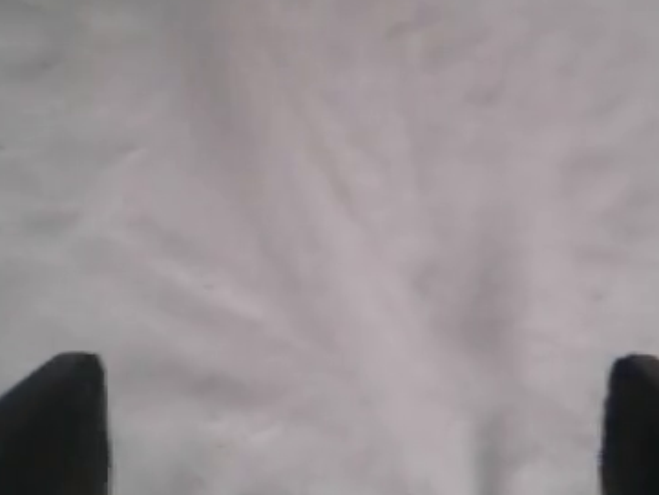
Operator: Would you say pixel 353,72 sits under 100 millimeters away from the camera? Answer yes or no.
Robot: No
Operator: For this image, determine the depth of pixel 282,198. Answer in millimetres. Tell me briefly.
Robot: Looks like 236 millimeters.
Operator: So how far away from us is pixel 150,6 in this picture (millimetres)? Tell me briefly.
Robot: It's 246 millimeters away.
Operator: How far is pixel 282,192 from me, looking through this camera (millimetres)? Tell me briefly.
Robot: About 236 millimeters from the camera.
